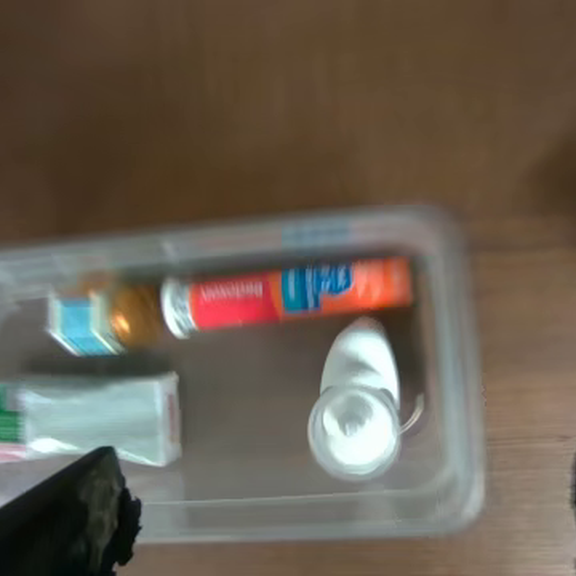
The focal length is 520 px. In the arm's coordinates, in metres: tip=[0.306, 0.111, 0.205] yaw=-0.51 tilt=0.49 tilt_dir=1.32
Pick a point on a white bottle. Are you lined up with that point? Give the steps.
White bottle: pixel (356, 413)
Spot straight below the gripper: (364, 392)
Error right in the picture: about -0.003 m
Error up in the picture: about -0.009 m
Picture right, in the arm's axes = (cos(yaw), sin(yaw)) = (cos(-0.51), sin(-0.51)) = (0.873, -0.488)
Picture up, in the arm's axes = (-sin(yaw), cos(yaw)) = (0.488, 0.873)
Move = error right * picture right + error up * picture up = -0.003 * (0.873, -0.488) + (-0.009) * (0.488, 0.873) = (-0.007, -0.006) m
Goal = tip + move = (0.306, 0.111) + (-0.007, -0.006) = (0.299, 0.105) m
Length of the move = sqrt((-0.007)^2 + (-0.006)^2) = 0.009 m
Lined up (within 0.02 m)? 0.009 < 0.02, so yes
